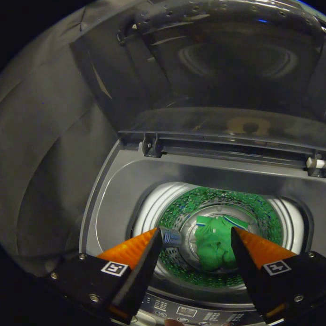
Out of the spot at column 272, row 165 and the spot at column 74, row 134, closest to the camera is the spot at column 272, row 165.
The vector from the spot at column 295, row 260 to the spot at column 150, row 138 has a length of 23 centimeters.
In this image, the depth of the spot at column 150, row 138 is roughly 22 centimeters.
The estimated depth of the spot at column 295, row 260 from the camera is 5 centimeters.
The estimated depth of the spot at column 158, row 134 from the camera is 21 centimeters.
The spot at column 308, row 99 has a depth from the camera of 8 centimeters.
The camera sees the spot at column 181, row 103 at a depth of 16 centimeters.
